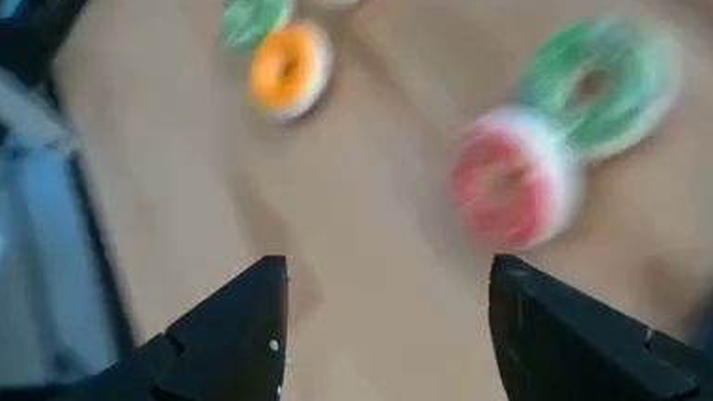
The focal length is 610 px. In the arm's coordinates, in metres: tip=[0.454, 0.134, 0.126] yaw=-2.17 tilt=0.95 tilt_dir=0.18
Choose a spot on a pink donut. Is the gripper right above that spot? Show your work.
Pink donut: at (514, 178)
Where the gripper would land: (643, 305)
Error right in the image ≈ -0.027 m
Error up in the image ≈ 0.043 m
Image right, in the arm's axes = (cos(yaw), sin(yaw)) = (cos(-2.17), sin(-2.17)) = (-0.564, -0.826)
Image up, in the arm's axes = (-sin(yaw), cos(yaw)) = (0.826, -0.564)
Move = error right × image right + error up × image up = -0.027 × (-0.564, -0.826) + 0.043 × (0.826, -0.564) = (0.051, -0.002) m
Target = tip + move = (0.454, 0.134) + (0.051, -0.002) = (0.505, 0.132) m
Length of the move = √(0.051² + (-0.002)²) = 0.051 m
Lined up (within 0.02 m)? 0.051 ≥ 0.02, so no
